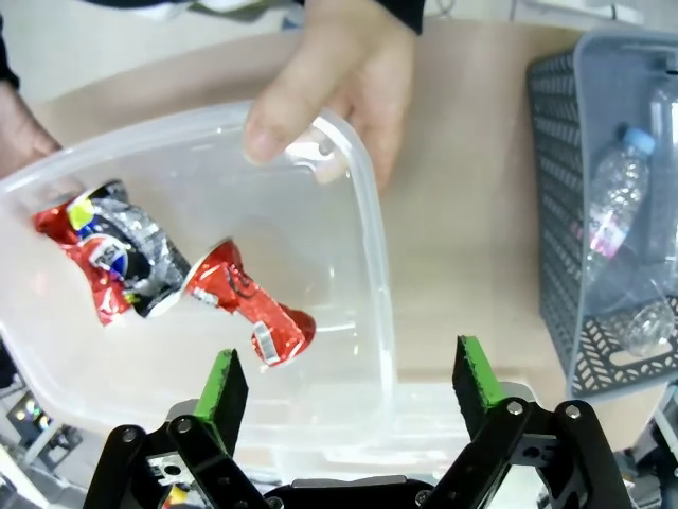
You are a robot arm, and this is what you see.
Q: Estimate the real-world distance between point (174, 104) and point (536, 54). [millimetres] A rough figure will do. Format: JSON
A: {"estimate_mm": 356}
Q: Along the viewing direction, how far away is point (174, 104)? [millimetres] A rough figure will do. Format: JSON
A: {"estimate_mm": 348}
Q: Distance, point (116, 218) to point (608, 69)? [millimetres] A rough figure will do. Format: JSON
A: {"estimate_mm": 452}
